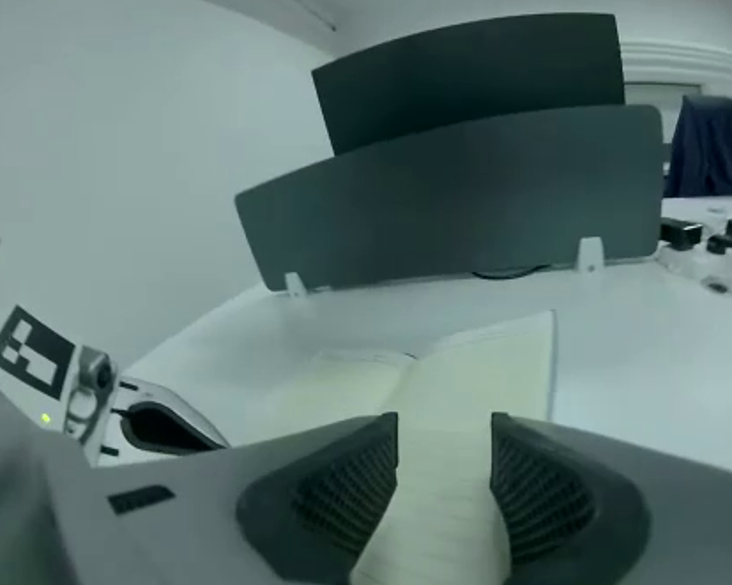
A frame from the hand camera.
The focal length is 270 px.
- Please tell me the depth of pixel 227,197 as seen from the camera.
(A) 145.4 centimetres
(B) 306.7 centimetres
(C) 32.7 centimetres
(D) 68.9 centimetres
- (A)
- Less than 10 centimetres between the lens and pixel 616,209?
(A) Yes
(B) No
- (B)
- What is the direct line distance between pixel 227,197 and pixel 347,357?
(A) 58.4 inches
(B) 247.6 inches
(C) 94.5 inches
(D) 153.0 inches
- (A)
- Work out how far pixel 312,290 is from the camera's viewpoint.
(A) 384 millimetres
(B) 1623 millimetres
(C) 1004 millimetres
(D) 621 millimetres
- (D)
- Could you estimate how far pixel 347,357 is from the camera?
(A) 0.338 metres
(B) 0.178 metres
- (A)
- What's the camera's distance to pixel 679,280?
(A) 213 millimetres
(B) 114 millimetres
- (A)
